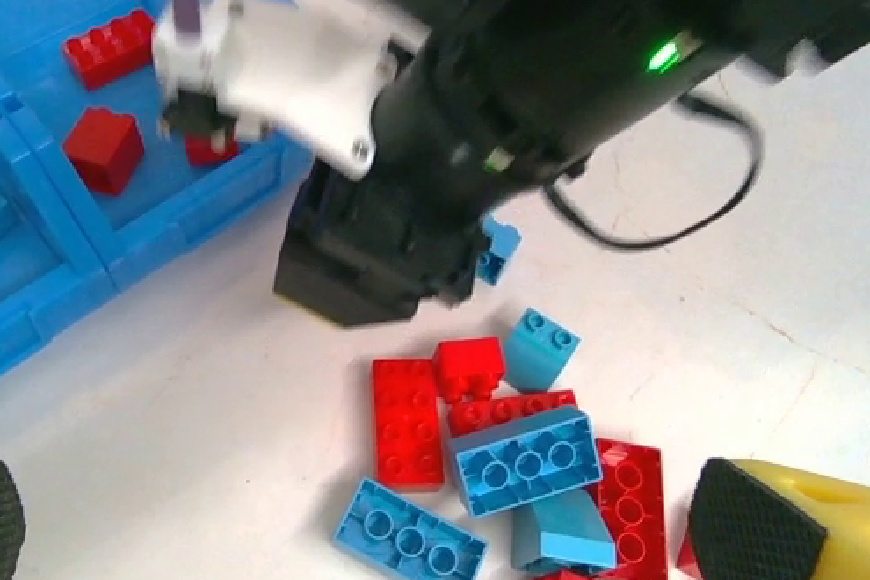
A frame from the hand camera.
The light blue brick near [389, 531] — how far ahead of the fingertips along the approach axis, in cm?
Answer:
15.4 centimeters
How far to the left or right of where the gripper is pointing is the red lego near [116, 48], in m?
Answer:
0.155 meters to the left
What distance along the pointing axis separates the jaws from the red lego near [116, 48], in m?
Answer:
0.400 meters
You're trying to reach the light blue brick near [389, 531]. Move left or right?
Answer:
right
